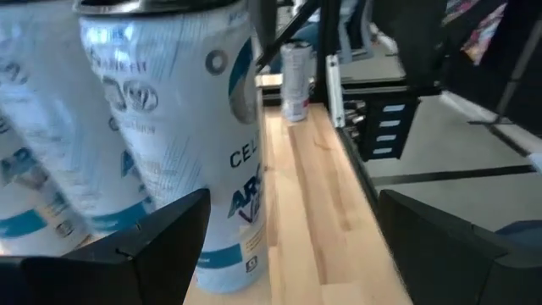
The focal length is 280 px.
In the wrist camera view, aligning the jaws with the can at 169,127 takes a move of five centimetres to the left and three centimetres up.
